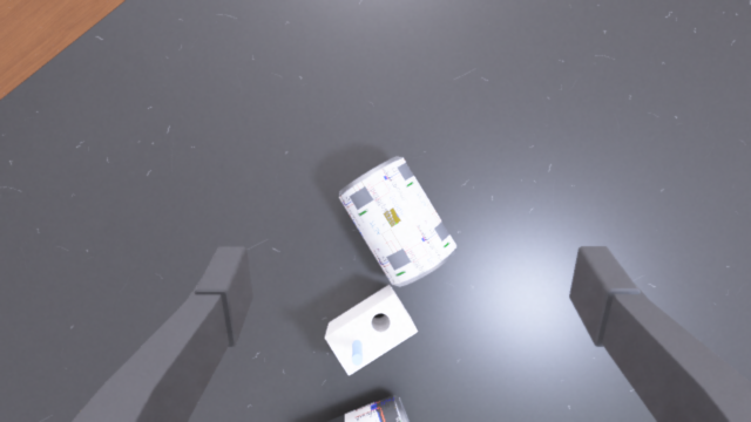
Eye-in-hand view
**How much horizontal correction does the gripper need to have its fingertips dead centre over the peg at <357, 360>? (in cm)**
10.5 cm

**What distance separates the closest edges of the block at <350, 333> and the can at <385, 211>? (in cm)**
0.5 cm

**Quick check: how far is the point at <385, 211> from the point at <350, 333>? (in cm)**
11.8 cm

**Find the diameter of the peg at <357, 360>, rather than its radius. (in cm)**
1.0 cm

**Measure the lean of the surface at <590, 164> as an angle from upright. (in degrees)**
90°

